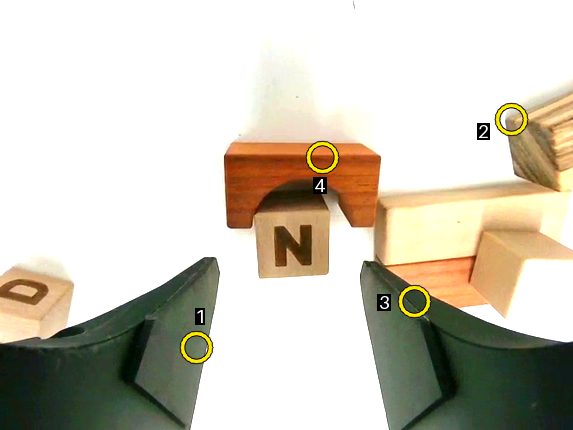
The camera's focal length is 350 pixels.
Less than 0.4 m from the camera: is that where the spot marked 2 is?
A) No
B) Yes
B) Yes
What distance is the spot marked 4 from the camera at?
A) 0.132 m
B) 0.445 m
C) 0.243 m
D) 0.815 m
A) 0.132 m
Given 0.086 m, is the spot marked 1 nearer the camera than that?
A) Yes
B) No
B) No
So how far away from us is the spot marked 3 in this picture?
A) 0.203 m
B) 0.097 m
B) 0.097 m
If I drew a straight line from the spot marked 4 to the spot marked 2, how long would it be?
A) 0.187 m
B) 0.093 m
B) 0.093 m
